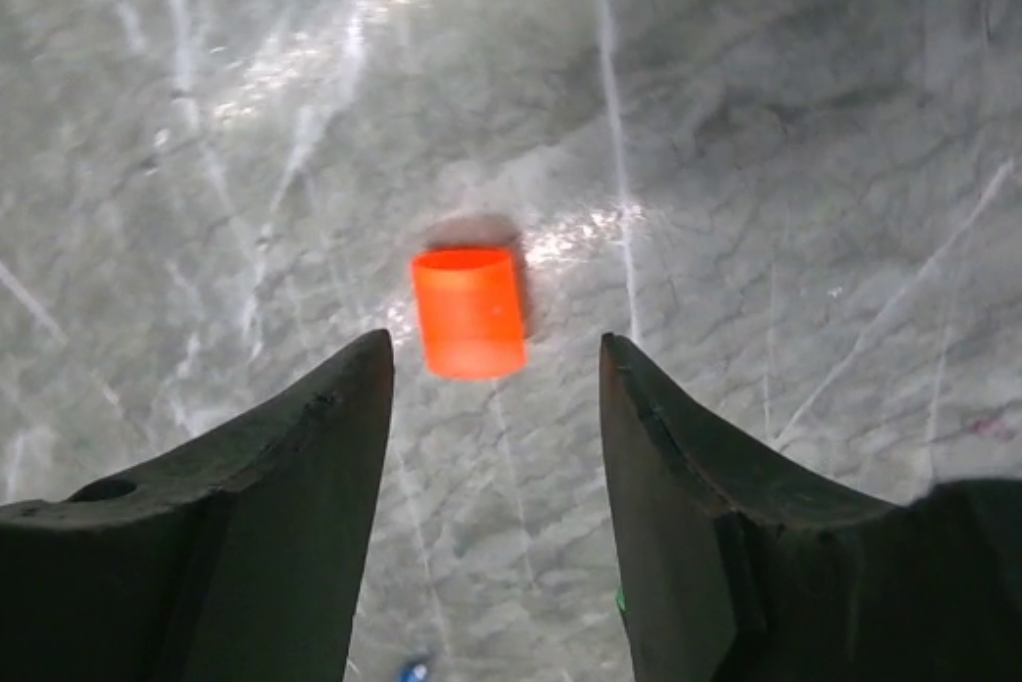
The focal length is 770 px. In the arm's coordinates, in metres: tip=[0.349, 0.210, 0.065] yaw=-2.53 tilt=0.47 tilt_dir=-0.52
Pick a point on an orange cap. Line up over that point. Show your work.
Orange cap: at (463, 285)
Where the gripper would land: (544, 247)
Offset right in the image ≈ -0.017 m
Offset up in the image ≈ -0.005 m
Image right, in the arm's axes = (cos(yaw), sin(yaw)) = (cos(-2.53), sin(-2.53)) = (-0.819, -0.574)
Image up, in the arm's axes = (-sin(yaw), cos(yaw)) = (0.574, -0.819)
Move = offset right · image right + offset up · image up = -0.017 · (-0.819, -0.574) + (-0.005) · (0.574, -0.819) = (0.011, 0.014) m
Goal = tip + move = (0.349, 0.210) + (0.011, 0.014) = (0.360, 0.224) m
Distance to move = √(0.011² + 0.014²) = 0.018 m
Lined up already (within 0.02 m)? 0.018 < 0.02, so yes
